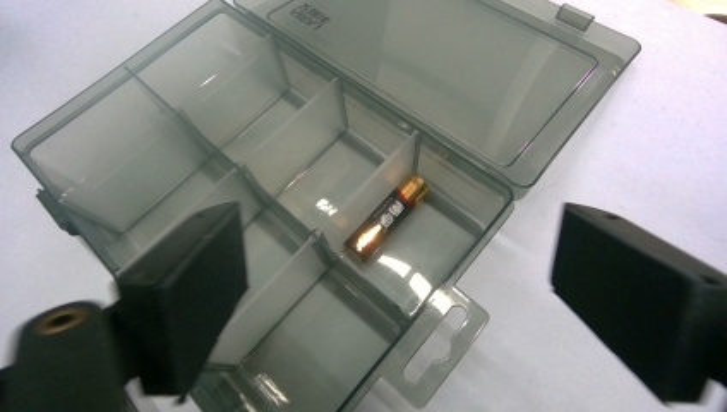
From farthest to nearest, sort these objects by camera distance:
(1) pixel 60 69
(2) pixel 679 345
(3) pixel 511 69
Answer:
1. (1) pixel 60 69
2. (3) pixel 511 69
3. (2) pixel 679 345

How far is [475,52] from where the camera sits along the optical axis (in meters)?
0.228

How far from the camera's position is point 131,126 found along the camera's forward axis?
0.211 m

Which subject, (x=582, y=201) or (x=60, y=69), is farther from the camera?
(x=60, y=69)

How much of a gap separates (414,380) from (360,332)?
0.041 m

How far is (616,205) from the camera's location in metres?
0.185

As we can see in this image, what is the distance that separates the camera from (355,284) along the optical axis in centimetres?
17.4

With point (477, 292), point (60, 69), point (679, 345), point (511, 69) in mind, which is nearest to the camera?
point (679, 345)

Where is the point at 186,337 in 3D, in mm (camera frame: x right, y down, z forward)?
(-31, 23, 66)

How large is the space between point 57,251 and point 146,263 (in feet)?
0.606

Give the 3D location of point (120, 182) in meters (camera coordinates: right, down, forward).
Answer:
(-0.117, -0.011, 0.179)

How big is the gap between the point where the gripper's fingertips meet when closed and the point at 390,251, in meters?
0.073

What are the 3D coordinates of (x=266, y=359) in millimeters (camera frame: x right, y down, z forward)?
(-43, 69, 167)

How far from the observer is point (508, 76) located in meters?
0.219

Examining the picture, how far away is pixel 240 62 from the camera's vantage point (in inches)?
7.55

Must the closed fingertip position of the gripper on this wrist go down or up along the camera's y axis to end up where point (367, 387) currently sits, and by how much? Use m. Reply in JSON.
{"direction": "down", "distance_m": 0.055}

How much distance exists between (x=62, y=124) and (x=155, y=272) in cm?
17.2

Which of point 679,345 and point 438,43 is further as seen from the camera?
point 438,43

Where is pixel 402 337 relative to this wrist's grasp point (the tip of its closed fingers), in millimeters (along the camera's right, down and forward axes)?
(5, 41, 21)

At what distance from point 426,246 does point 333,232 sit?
0.051 m

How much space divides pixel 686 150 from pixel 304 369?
22.2 cm

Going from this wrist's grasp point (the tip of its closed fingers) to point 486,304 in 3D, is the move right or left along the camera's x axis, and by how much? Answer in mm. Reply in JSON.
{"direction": "right", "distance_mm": 48}

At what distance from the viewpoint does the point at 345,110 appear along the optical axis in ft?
0.650

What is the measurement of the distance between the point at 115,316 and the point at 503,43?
0.792 ft

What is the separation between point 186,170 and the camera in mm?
206

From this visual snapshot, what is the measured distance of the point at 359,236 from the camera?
0.575ft

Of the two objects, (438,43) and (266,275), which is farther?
(438,43)
